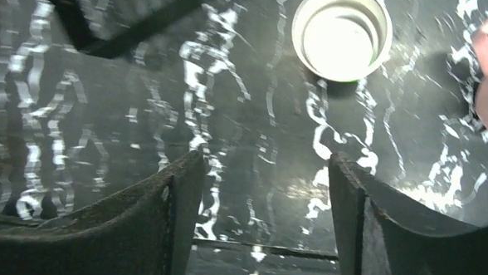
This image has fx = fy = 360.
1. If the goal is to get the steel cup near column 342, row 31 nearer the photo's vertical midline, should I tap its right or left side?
Right.
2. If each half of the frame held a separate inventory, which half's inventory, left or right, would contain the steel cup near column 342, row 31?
Right.
